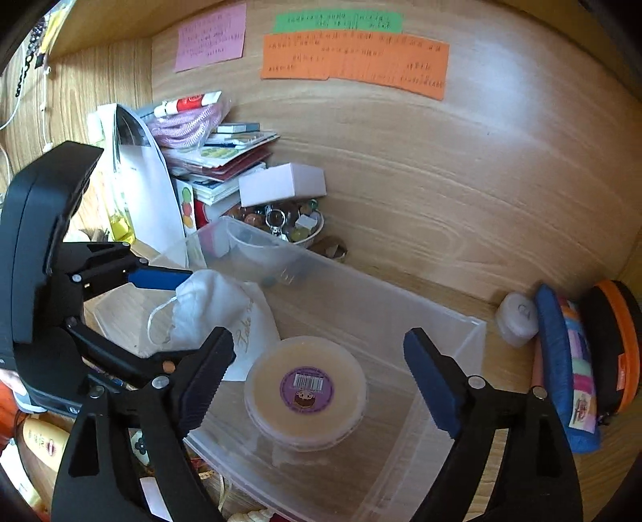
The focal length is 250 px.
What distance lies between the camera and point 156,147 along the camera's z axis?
0.593ft

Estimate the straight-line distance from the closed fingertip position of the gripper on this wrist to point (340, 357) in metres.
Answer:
0.02

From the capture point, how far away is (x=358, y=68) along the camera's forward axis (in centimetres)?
18.8

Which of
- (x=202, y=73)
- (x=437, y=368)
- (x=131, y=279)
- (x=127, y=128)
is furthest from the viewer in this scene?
(x=202, y=73)

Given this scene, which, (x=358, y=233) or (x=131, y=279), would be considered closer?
(x=131, y=279)

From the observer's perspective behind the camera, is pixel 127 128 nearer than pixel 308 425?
No

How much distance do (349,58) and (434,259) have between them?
0.25 meters

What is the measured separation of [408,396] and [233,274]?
22.1 centimetres

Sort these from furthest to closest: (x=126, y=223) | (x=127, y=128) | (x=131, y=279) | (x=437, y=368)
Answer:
(x=126, y=223)
(x=127, y=128)
(x=131, y=279)
(x=437, y=368)

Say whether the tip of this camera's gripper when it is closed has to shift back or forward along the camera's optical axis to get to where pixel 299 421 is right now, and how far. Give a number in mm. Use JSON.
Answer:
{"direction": "back", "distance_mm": 21}

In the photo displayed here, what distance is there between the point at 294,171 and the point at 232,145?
7.9cm

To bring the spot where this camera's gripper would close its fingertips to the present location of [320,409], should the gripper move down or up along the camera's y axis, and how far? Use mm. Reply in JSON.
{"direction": "down", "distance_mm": 37}

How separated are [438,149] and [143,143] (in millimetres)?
307

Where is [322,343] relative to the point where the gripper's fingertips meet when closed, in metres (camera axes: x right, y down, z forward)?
(0.002, 0.008, 0.013)

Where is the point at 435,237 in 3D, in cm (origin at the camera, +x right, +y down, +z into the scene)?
(13.6, -3.4, 26.1)

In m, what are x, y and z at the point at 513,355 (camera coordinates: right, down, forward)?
(0.225, 0.101, 0.205)

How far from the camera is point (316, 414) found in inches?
4.38

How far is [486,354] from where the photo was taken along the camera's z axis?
210 mm

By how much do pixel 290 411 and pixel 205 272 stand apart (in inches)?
4.93

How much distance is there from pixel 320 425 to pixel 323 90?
0.956ft

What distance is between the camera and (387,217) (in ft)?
0.90

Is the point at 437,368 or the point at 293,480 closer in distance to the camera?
the point at 437,368

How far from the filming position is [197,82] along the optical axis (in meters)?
0.26

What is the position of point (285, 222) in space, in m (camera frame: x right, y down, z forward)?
(-0.033, -0.047, 0.256)

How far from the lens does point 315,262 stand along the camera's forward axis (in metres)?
0.20

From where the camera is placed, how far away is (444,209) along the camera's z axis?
0.24 metres

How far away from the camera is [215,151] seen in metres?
0.22
